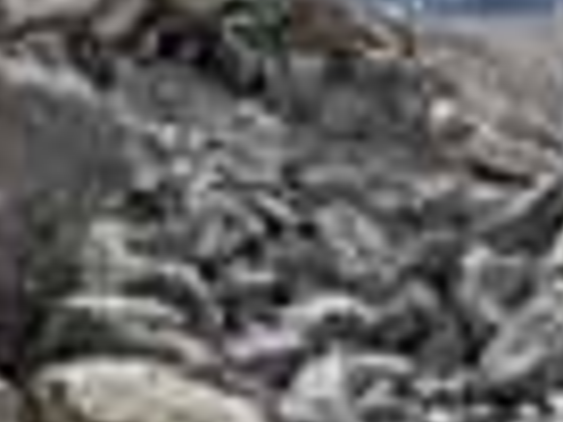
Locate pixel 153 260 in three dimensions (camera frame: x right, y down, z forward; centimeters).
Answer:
(-62, 24, 2594)

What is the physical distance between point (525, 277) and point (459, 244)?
0.99 metres

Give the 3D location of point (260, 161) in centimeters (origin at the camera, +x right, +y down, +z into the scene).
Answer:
(-13, -28, 3110)

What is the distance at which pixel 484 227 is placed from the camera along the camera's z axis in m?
30.8

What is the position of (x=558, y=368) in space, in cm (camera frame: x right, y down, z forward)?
(134, 77, 2688)

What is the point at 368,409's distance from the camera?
25122 mm

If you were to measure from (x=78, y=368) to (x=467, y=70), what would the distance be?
875 inches

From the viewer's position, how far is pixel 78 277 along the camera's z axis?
24.9m

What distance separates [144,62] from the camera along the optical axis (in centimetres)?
3294

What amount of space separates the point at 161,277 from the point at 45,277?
1.08m

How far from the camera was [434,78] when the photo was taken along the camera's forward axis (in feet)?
123

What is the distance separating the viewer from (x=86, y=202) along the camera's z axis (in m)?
26.5

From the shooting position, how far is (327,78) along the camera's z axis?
35.4 metres

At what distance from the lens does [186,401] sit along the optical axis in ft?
68.4

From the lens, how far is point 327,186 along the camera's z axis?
30.8 meters

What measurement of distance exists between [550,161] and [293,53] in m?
1.84

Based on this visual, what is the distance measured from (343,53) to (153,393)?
50.3 ft

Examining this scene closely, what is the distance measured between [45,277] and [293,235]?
4.52 m
